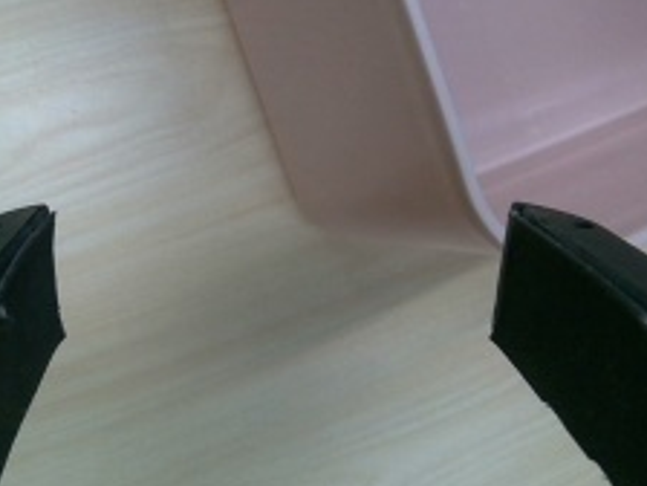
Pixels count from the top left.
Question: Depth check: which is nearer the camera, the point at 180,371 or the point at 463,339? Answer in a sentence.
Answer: Of the point at 180,371 and the point at 463,339, the lower depth value goes to the point at 180,371.

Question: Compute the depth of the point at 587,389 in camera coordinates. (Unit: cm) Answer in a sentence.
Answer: In this image, the depth of the point at 587,389 is roughly 8.8 cm.

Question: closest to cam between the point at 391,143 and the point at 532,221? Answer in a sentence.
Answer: The nearer to the camera, of the point at 391,143 and the point at 532,221, is the point at 532,221.

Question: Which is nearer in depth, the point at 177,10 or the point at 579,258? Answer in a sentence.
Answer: Out of the point at 177,10 and the point at 579,258, closest to the camera is the point at 579,258.

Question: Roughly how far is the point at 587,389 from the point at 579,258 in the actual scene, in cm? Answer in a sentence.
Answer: The distance from the point at 587,389 to the point at 579,258 is 1.7 cm.

